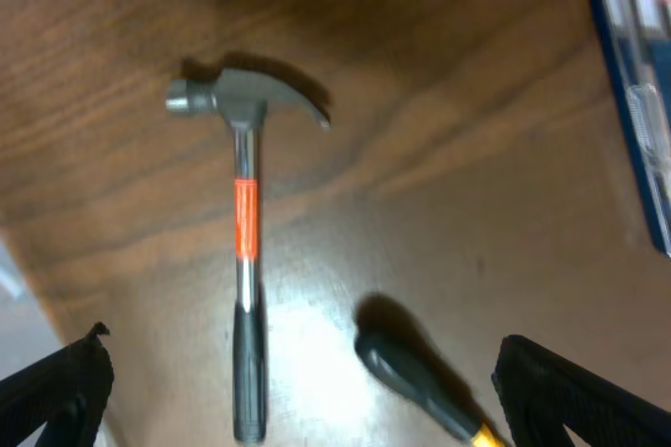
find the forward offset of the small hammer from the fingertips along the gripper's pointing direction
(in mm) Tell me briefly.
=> 99 mm or so.
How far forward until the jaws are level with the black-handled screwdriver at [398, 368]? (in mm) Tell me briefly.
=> Roughly 66 mm ahead of the tips.
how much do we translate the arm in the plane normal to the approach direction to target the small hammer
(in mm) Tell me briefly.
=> About 27 mm to the left and 49 mm up.
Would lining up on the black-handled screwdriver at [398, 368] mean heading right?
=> yes
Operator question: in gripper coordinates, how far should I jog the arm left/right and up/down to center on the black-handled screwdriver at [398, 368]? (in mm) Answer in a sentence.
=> To line the gripper up with the black-handled screwdriver at [398, 368] in its own frame, it should move 44 mm to the right and 65 mm down.
